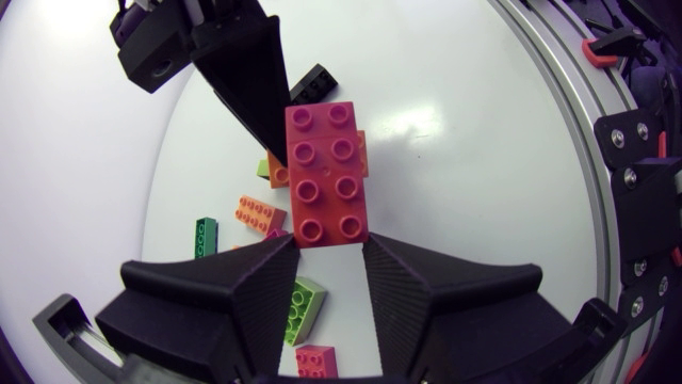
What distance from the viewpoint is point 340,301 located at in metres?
0.20

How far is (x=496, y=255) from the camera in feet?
0.47

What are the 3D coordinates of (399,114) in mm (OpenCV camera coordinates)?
(68, -58, 227)

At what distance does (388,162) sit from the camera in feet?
0.71

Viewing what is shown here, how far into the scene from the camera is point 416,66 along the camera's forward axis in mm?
233

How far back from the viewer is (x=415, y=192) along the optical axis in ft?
0.64

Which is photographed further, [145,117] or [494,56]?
[145,117]

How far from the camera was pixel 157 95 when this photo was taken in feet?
2.14

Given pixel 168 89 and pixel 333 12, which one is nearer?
pixel 333 12

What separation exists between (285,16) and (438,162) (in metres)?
0.48

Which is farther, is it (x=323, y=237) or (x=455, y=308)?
(x=323, y=237)

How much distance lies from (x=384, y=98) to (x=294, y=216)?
18.6 cm

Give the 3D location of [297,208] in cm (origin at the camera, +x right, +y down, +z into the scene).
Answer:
(-1.3, 1.5, 10.0)

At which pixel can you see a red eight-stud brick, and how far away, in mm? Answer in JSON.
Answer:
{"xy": [324, 175], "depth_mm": 103}

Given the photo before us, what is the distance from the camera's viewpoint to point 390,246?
0.08 meters

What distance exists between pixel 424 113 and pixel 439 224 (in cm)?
10.4

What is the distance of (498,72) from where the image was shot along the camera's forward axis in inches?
7.07

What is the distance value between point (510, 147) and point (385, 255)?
162 millimetres
